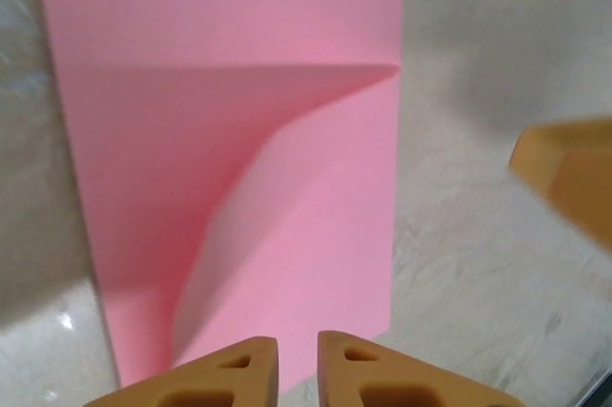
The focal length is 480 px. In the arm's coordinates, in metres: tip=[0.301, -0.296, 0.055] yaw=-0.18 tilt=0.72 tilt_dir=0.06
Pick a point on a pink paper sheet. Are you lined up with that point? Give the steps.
Pink paper sheet: pixel (224, 19)
Going straight down, the gripper lands at: (196, 279)
Offset right in the image ≈ 0.010 m
Offset up in the image ≈ 0.063 m
Image right, in the arm's axes = (cos(yaw), sin(yaw)) = (cos(-0.18), sin(-0.18)) = (0.984, -0.179)
Image up, in the arm's axes = (-sin(yaw), cos(yaw)) = (0.179, 0.984)
Move = offset right * image right + offset up * image up = 0.010 * (0.984, -0.179) + 0.063 * (0.179, 0.984) = (0.021, 0.060) m
New position = tip + move = (0.301, -0.296) + (0.021, 0.060) = (0.322, -0.236) m
Distance to move = sqrt(0.021^2 + 0.060^2) = 0.064 m
Lined up (within 0.02 m)? 0.064 >= 0.02, so no
